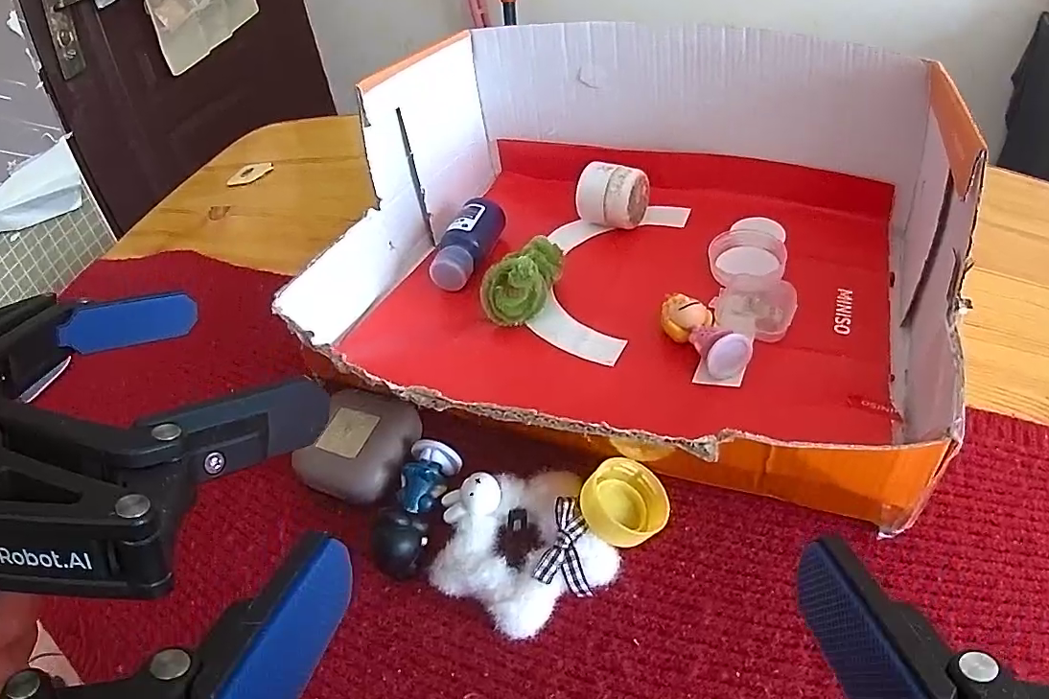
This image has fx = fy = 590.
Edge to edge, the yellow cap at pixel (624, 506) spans 3 centimeters.
